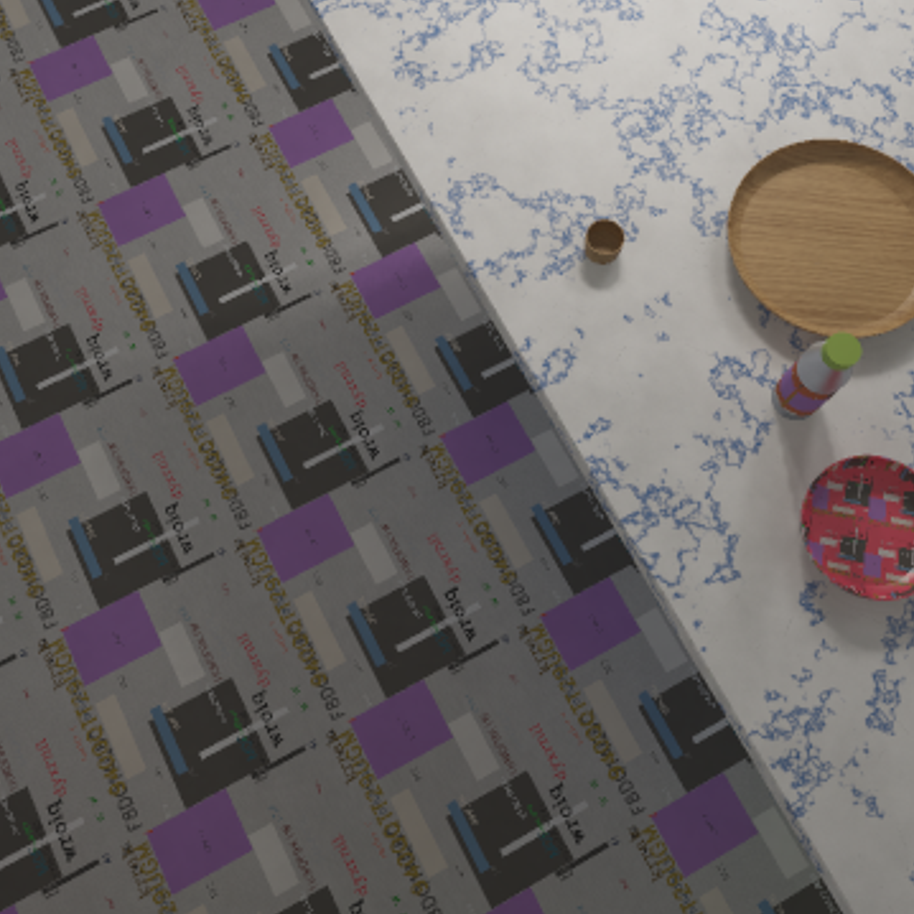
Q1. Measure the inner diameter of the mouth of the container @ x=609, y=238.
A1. 4 centimeters

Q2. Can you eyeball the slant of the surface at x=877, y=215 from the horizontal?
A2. 0 deg

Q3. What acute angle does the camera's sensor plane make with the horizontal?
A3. 15 deg

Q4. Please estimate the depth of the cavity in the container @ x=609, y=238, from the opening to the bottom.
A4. 2 centimeters

